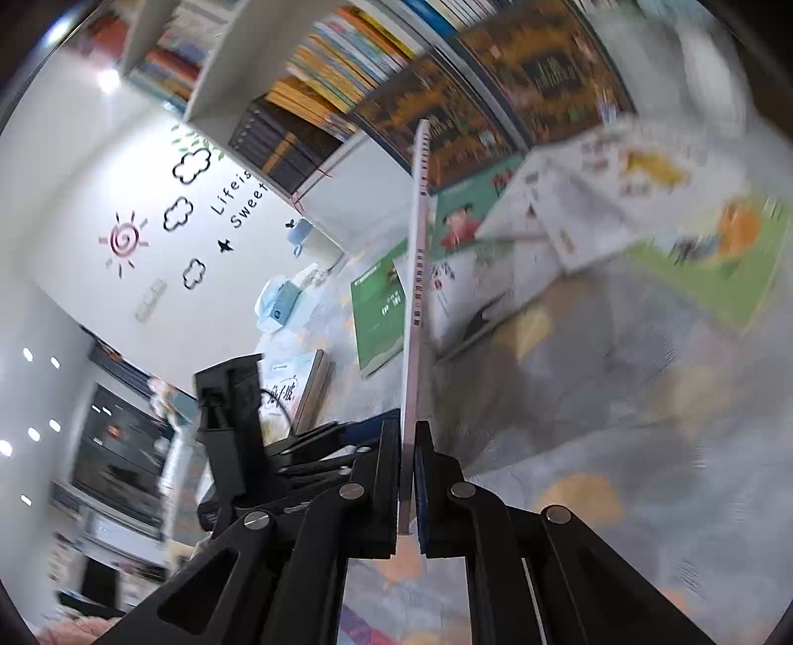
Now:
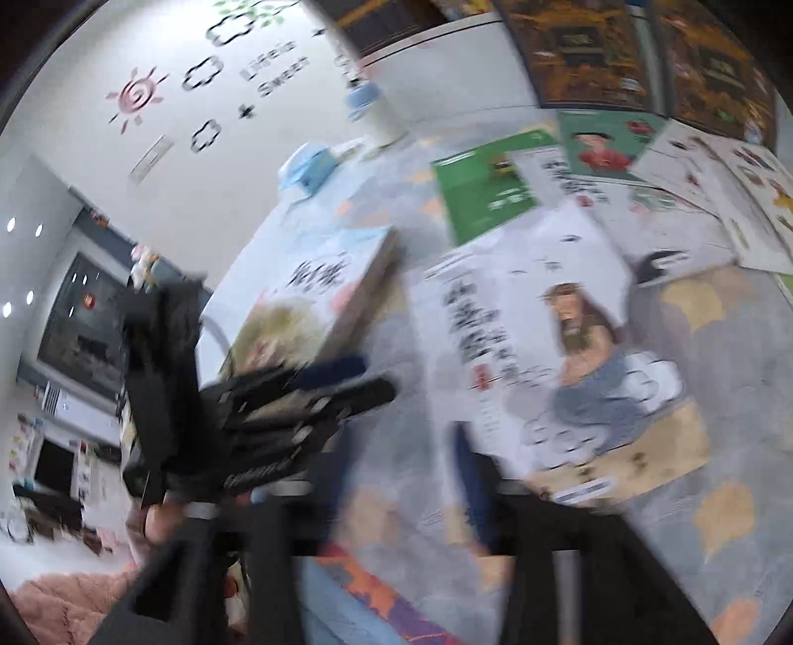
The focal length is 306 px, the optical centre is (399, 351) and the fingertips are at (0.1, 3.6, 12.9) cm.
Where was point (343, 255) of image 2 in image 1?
[294, 377]
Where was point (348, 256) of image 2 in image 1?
[297, 378]
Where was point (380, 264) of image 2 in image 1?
[318, 378]
